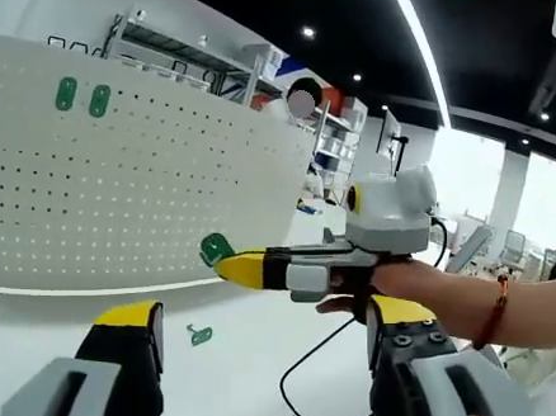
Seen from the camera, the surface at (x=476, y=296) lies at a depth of 0.17 meters.
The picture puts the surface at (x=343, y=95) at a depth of 5.04 meters.
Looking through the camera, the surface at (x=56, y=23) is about 1.36 meters away.
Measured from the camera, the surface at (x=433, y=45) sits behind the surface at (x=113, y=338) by 2.54 meters.
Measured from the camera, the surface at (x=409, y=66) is 3.47 meters away.
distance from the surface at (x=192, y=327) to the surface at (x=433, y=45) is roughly 3.88 meters
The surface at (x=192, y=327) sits 0.40 meters from the camera.
